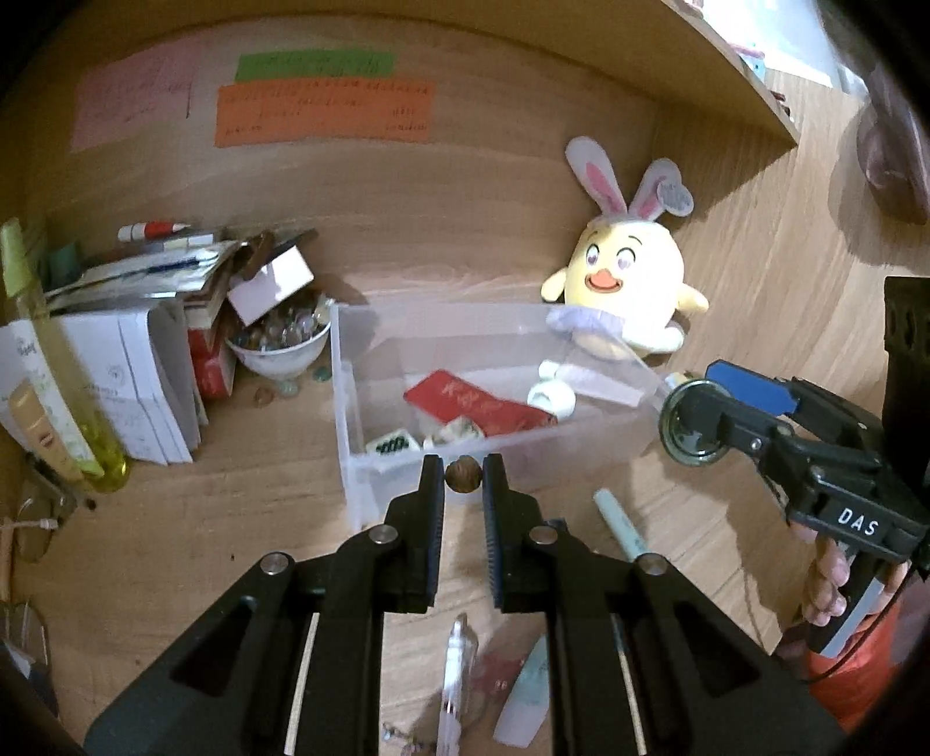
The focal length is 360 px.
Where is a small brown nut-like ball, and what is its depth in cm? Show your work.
Pixel: (463, 476)
Endpoints: (463, 456), (463, 492)
Span in the image = 492 - 456 = 36 px
Physical span ~ 1.3 cm
Distance = focal length * physical span / span in the image = 360 * 1.3 / 36 = 13.0 cm
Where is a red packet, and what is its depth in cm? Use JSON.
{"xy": [447, 397], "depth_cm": 31.3}
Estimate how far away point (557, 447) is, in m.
0.22
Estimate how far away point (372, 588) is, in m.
0.06
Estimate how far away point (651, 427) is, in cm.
26.0
